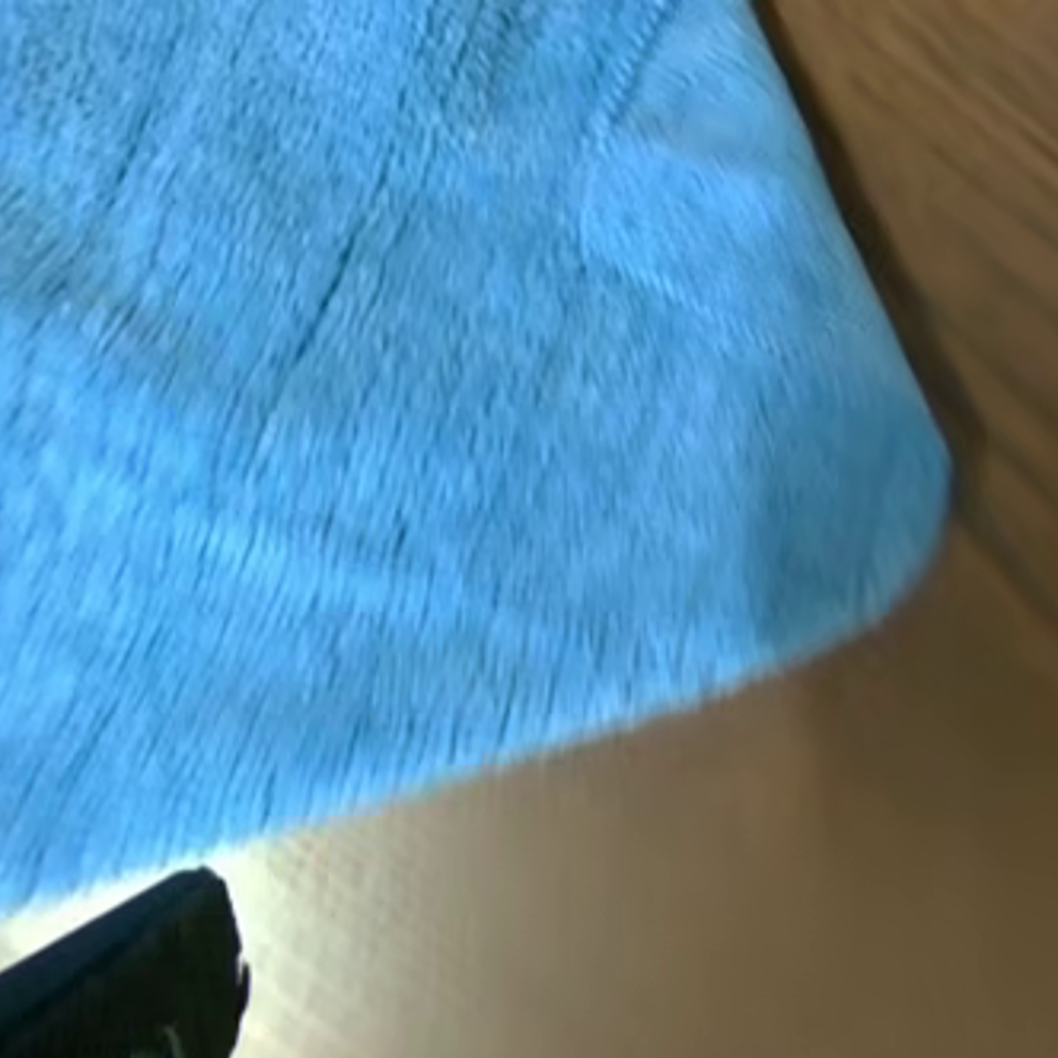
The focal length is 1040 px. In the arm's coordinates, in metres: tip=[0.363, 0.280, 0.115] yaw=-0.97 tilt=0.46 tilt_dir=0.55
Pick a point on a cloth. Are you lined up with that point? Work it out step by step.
Cloth: pixel (297, 431)
Where the gripper would land: (660, 755)
Offset right in the picture: about -0.075 m
Offset up in the picture: about 0.066 m
Picture right, in the arm's axes = (cos(yaw), sin(yaw)) = (cos(-0.97), sin(-0.97)) = (0.565, -0.825)
Picture up, in the arm's axes = (-sin(yaw), cos(yaw)) = (0.825, 0.565)
Move = offset right * picture right + offset up * picture up = -0.075 * (0.565, -0.825) + 0.066 * (0.825, 0.565) = (0.012, 0.099) m
New position = tip + move = (0.363, 0.280) + (0.012, 0.099) = (0.375, 0.379) m
Distance to move = sqrt(0.012^2 + 0.099^2) = 0.100 m
Lined up (within 0.02 m)? 0.100 >= 0.02, so no
